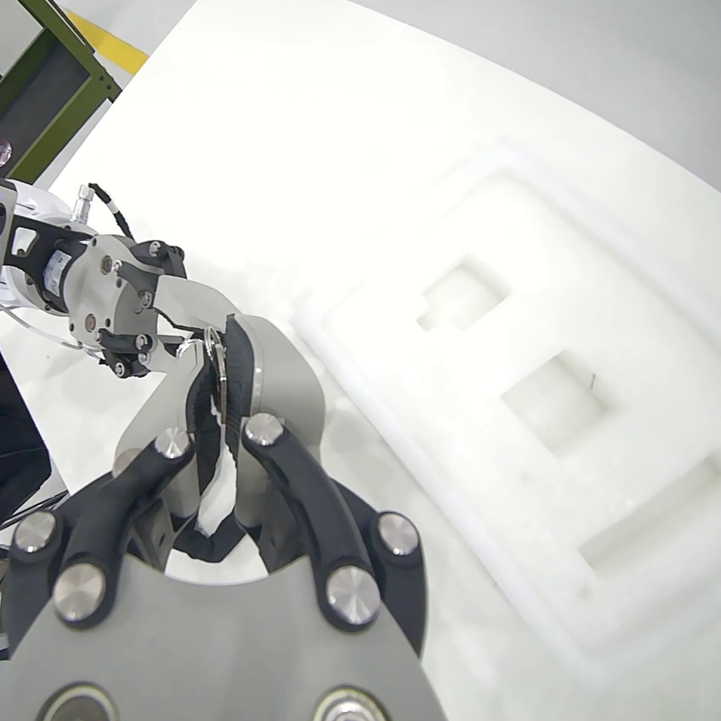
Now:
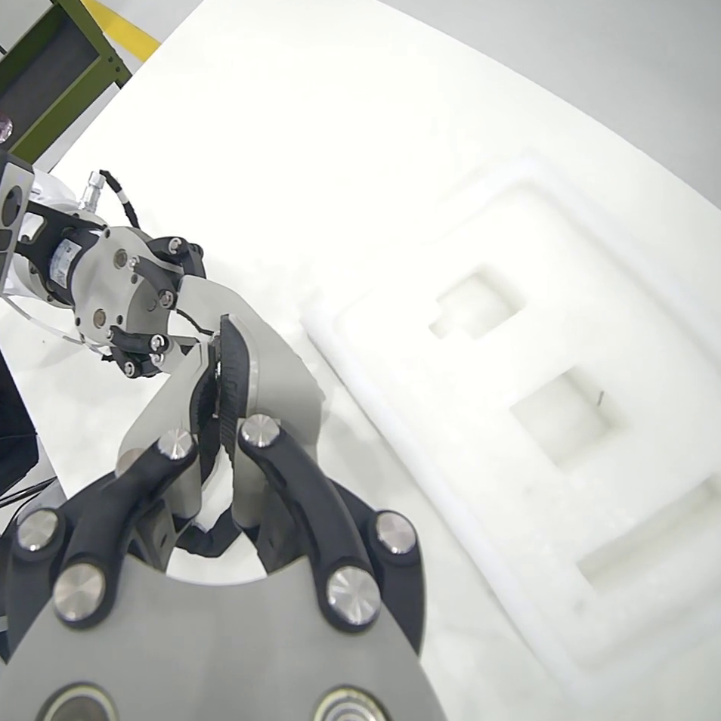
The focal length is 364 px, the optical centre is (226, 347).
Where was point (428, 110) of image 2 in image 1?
[407, 106]
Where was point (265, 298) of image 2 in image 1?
[258, 301]
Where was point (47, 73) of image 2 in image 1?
[42, 95]
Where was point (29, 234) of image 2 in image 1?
[24, 248]
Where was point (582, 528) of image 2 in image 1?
[581, 513]
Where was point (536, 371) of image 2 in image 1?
[526, 357]
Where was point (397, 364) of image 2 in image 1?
[387, 359]
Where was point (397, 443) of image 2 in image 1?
[391, 436]
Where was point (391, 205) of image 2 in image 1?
[375, 202]
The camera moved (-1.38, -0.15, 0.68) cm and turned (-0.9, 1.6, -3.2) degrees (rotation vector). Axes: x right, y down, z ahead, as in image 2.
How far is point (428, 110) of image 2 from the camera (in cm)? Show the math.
In image 1: (407, 106)
Lens distortion: too large to triangulate
Estimated depth ≈ 31.3 cm
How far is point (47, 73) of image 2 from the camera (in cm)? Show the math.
In image 1: (42, 95)
Lens distortion: too large to triangulate
Estimated depth ≈ 91.1 cm
